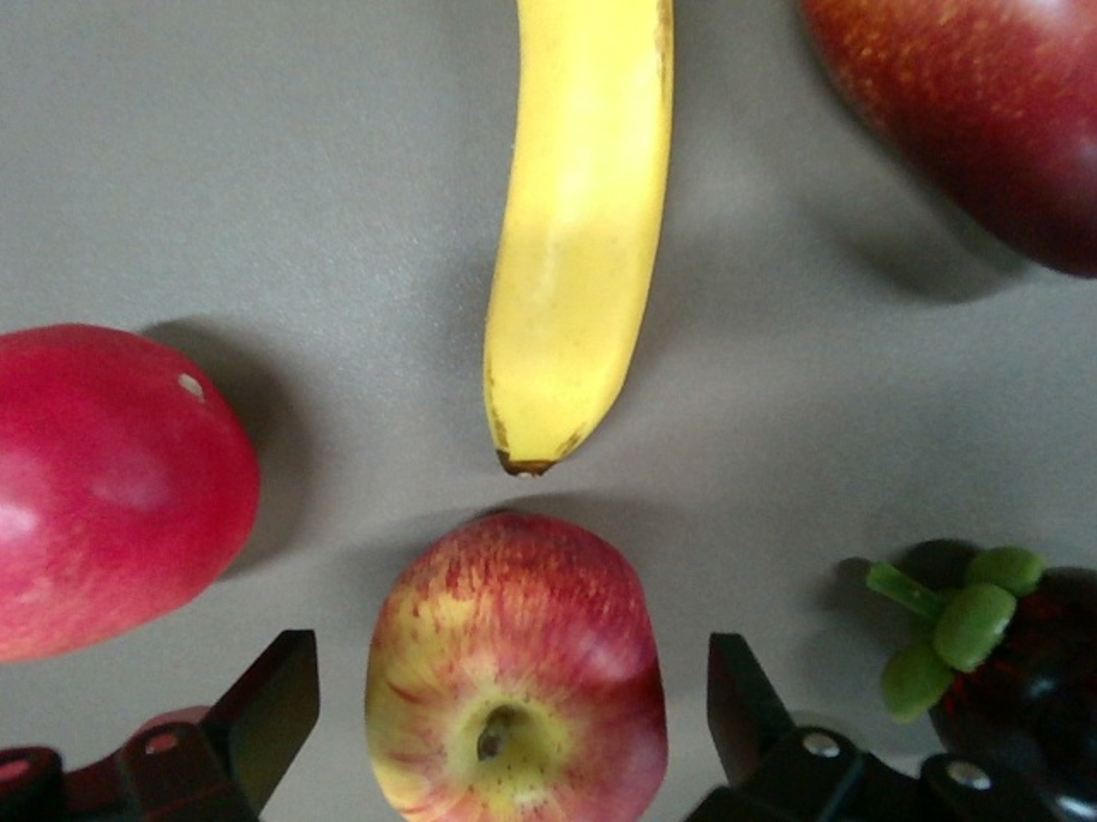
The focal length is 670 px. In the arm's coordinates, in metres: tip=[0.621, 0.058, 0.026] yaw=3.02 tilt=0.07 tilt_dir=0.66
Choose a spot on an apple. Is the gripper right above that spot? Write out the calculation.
Apple: pixel (515, 679)
Going straight down, the gripper lands at: (512, 669)
Gap right in the image: about 0.004 m
Gap up in the image: about 0.013 m
Image right, in the arm's axes = (cos(yaw), sin(yaw)) = (cos(3.02), sin(3.02)) = (-0.993, 0.121)
Image up, in the arm's axes = (-sin(yaw), cos(yaw)) = (-0.121, -0.993)
Move = gap right * image right + gap up * image up = 0.004 * (-0.993, 0.121) + 0.013 * (-0.121, -0.993) = (-0.006, -0.012) m
New position = tip + move = (0.621, 0.058) + (-0.006, -0.012) = (0.615, 0.046) m
Distance to move = sqrt((-0.006)^2 + (-0.012)^2) = 0.013 m
Lined up (within 0.02 m)? 0.013 < 0.02, so yes
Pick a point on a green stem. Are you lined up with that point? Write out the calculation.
Green stem: pixel (974, 627)
Going straight down, the gripper lands at: (512, 669)
Gap right in the image: about 0.109 m
Gap up in the image: about 0.012 m
Image right, in the arm's axes = (cos(yaw), sin(yaw)) = (cos(3.02), sin(3.02)) = (-0.993, 0.121)
Image up, in the arm's axes = (-sin(yaw), cos(yaw)) = (-0.121, -0.993)
Move = gap right * image right + gap up * image up = 0.109 * (-0.993, 0.121) + 0.012 * (-0.121, -0.993) = (-0.110, 0.001) m
New position = tip + move = (0.621, 0.058) + (-0.110, 0.001) = (0.511, 0.059) m
Distance to move = sqrt((-0.110)^2 + 0.001^2) = 0.110 m
Lined up (within 0.02 m)? 0.110 >= 0.02, so no
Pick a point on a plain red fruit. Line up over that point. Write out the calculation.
Plain red fruit: pixel (105, 488)
Going straight down, the gripper lands at: (512, 669)
Gap right in the image: about -0.075 m
Gap up in the image: about 0.053 m
Image right, in the arm's axes = (cos(yaw), sin(yaw)) = (cos(3.02), sin(3.02)) = (-0.993, 0.121)
Image up, in the arm's axes = (-sin(yaw), cos(yaw)) = (-0.121, -0.993)
Move = gap right * image right + gap up * image up = -0.075 * (-0.993, 0.121) + 0.053 * (-0.121, -0.993) = (0.068, -0.062) m
New position = tip + move = (0.621, 0.058) + (0.068, -0.062) = (0.689, -0.004) m
Distance to move = sqrt(0.068^2 + (-0.062)^2) = 0.092 m
Lined up before moving (within 0.02 m)? 0.092 >= 0.02, so no
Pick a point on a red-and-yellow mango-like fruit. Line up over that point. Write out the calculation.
Red-and-yellow mango-like fruit: pixel (977, 122)
Going straight down, the gripper lands at: (512, 669)
Gap right in the image: about 0.096 m
Gap up in the image: about 0.122 m
Image right, in the arm's axes = (cos(yaw), sin(yaw)) = (cos(3.02), sin(3.02)) = (-0.993, 0.121)
Image up, in the arm's axes = (-sin(yaw), cos(yaw)) = (-0.121, -0.993)
Move = gap right * image right + gap up * image up = 0.096 * (-0.993, 0.121) + 0.122 * (-0.121, -0.993) = (-0.110, -0.110) m
New position = tip + move = (0.621, 0.058) + (-0.110, -0.110) = (0.511, -0.052) m
Distance to move = sqrt((-0.110)^2 + (-0.110)^2) = 0.156 m
Lined up before moving (within 0.02 m)? 0.156 >= 0.02, so no
